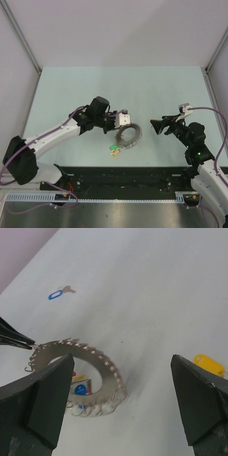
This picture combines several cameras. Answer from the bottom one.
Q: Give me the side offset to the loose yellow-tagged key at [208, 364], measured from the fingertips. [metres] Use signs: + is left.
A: -0.131
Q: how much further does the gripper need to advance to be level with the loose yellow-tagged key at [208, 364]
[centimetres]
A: 7.5
